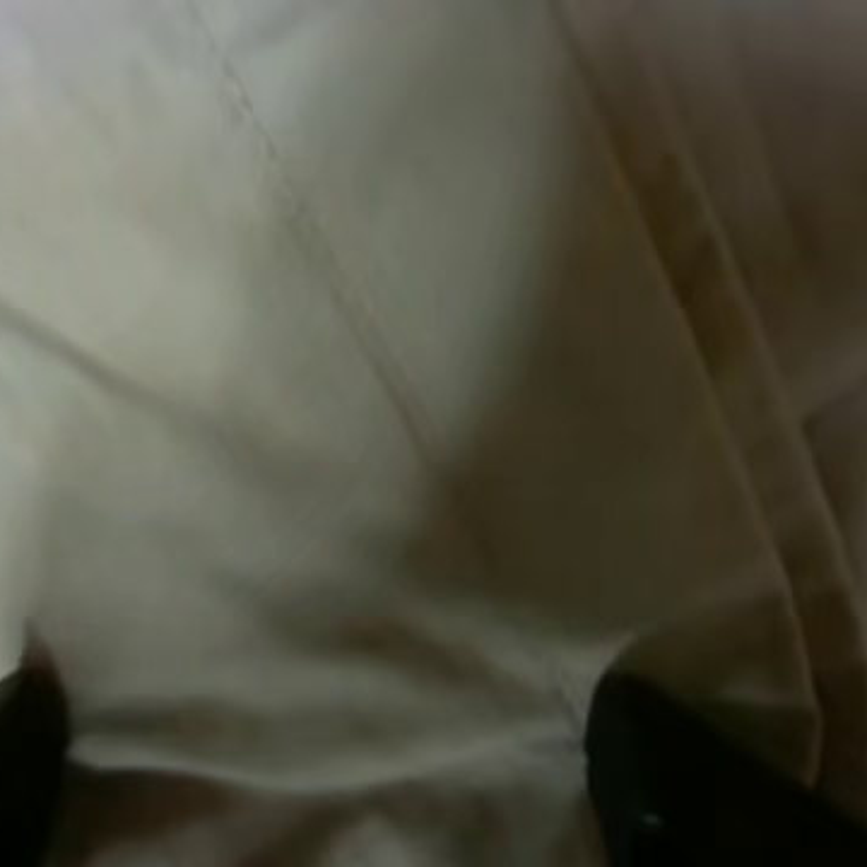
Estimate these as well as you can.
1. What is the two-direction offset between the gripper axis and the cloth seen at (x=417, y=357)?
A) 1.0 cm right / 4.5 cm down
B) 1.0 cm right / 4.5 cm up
B
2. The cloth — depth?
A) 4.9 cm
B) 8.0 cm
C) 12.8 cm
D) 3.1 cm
B
